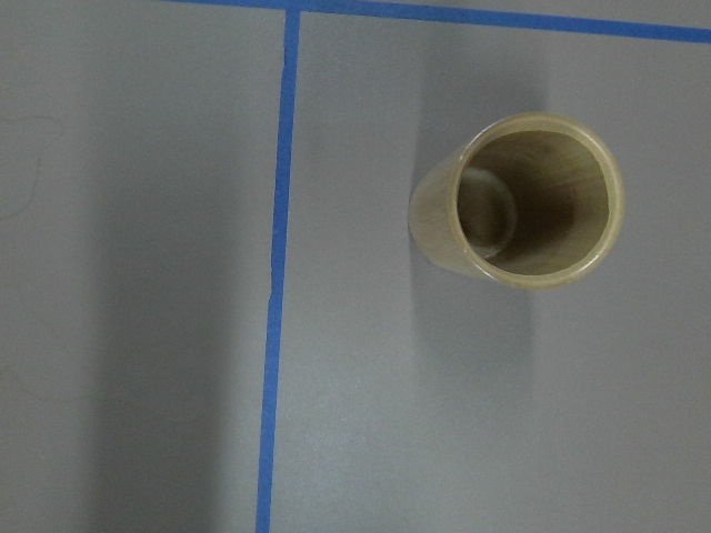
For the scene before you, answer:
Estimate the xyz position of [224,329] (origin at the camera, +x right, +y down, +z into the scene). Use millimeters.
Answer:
(-93, 45, 362)

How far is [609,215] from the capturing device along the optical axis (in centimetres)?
24.5

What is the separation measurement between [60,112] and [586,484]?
1.500 ft

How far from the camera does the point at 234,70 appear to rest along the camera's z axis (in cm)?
35.2

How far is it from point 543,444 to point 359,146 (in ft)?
0.83

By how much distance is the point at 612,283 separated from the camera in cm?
36.9

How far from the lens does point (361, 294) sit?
0.36 meters

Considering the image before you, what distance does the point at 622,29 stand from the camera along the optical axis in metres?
0.36

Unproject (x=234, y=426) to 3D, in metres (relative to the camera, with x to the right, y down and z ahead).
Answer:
(-0.087, 0.116, 0.366)

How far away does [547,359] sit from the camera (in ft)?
1.22

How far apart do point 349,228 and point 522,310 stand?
13.7 cm

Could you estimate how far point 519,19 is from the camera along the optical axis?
355 mm

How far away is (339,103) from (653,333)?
0.916 feet

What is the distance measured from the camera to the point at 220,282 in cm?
36.0

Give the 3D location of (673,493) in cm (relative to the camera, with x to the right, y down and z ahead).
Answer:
(23.5, 17.0, 37.9)

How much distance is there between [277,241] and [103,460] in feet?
0.65

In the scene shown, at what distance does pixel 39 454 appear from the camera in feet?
1.19

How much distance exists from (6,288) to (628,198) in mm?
442
